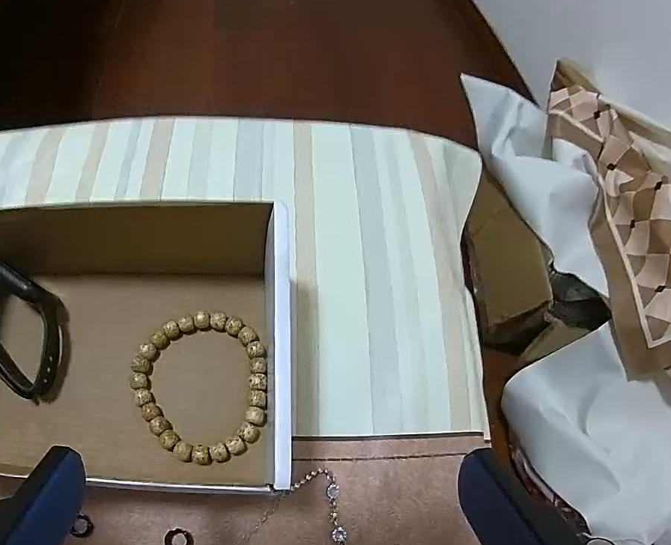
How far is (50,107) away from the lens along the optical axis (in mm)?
843

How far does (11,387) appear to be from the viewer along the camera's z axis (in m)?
0.193

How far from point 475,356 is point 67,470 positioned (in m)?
0.234

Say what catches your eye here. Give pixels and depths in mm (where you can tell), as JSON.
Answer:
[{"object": "small ring", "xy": [177, 540]}, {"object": "black smartwatch", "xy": [16, 337], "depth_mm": 215}, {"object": "tan bead bracelet", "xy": [200, 385]}, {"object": "patterned scarf", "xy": [649, 232], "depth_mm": 556}]

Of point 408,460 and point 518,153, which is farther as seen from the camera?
point 518,153

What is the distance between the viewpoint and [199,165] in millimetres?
287

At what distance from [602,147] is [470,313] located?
0.574m

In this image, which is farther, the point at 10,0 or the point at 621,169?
the point at 10,0

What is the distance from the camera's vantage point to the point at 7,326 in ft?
0.708

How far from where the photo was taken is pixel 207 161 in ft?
0.948

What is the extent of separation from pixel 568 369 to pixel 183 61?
0.995 m

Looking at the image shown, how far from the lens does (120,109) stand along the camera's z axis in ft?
2.839

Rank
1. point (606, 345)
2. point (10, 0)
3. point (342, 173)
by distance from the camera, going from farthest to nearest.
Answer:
1. point (10, 0)
2. point (606, 345)
3. point (342, 173)

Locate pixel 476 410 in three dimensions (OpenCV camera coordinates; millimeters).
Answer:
(83, 77, 248)

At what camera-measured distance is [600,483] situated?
0.497m

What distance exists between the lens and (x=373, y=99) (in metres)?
0.989

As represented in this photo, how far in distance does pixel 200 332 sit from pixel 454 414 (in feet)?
0.482

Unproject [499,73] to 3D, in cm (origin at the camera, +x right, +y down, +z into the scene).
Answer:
(44.7, -53.3, 110.1)
